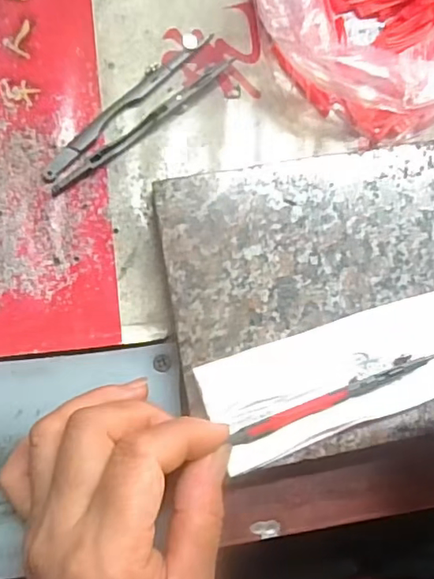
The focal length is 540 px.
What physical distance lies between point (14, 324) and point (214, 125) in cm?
13.6

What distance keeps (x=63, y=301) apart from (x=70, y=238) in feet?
0.10

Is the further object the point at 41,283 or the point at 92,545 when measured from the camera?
the point at 41,283

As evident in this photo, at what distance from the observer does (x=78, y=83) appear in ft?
0.91

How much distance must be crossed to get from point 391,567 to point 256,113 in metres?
0.33

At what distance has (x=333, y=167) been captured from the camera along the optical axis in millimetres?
252

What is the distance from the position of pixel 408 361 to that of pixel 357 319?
0.094 feet

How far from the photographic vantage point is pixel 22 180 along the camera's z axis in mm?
268

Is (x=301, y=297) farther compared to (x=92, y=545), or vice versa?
(x=301, y=297)

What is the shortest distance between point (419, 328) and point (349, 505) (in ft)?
0.29

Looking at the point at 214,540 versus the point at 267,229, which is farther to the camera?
the point at 267,229

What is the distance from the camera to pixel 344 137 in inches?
11.00

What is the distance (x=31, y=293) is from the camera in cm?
25.9

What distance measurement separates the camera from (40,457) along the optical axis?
0.681 ft

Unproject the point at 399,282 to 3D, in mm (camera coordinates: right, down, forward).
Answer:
(84, -3, 243)

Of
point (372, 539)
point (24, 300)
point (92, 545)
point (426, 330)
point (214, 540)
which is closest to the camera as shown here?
point (92, 545)

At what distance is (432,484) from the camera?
0.841ft

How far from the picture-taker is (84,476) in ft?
0.64

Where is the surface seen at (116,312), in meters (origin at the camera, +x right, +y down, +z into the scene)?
(-0.047, 0.011, 0.259)

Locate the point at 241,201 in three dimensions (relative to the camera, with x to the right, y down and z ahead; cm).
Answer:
(1.2, -3.9, 24.7)

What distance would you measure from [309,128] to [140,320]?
129 mm

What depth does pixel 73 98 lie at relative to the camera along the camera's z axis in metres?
0.28

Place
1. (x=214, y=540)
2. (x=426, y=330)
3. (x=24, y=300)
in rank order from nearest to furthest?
(x=214, y=540)
(x=426, y=330)
(x=24, y=300)
